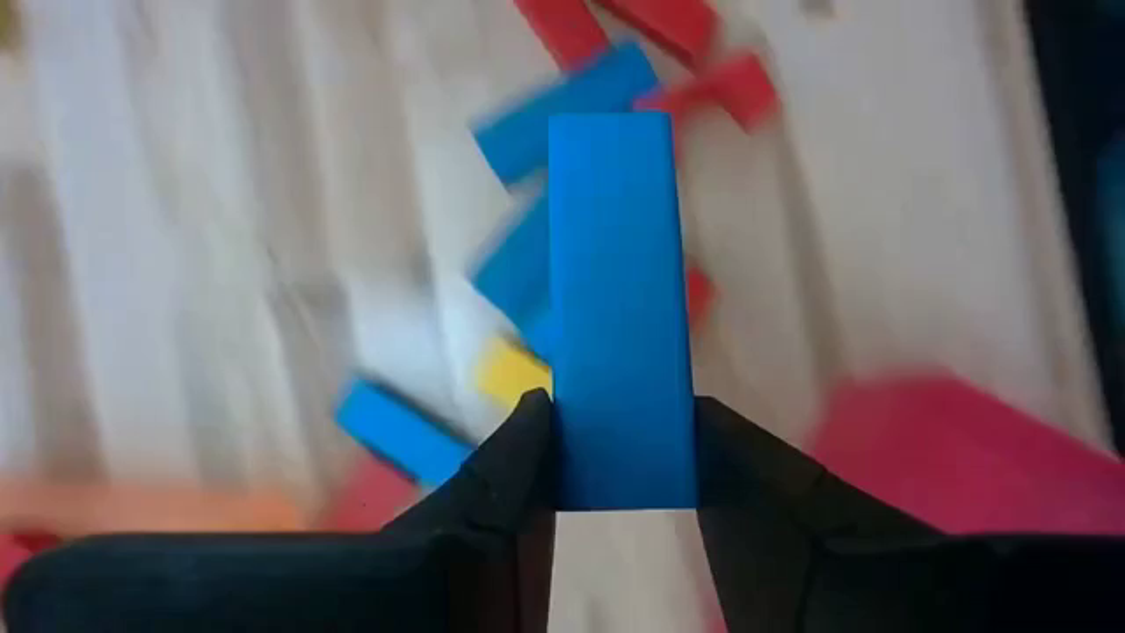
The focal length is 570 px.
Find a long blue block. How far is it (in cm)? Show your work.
Position in the image: (619, 305)
Opposite edges: (614, 115), (627, 509)
Size in the image = √((627 - 614)² + (509 - 115)²) = 394 px
Real size ≈ 7.2 cm
Distance from the camera = focal length · real size / size in the image = 570 · 7.2 / 394 = 10.4 cm
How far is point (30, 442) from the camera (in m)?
0.273
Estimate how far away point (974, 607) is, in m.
0.037
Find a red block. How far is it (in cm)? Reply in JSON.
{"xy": [575, 27], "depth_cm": 26.9}
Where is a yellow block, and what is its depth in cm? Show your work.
Position in the image: (514, 371)
Opposite edges: (496, 401), (529, 354)
Size in the image = √((529 - 496)² + (401 - 354)²) = 57 px
Real size ≈ 2.7 cm
Distance from the camera = focal length · real size / size in the image = 570 · 2.7 / 57 = 27.0 cm
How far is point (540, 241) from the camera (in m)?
0.266
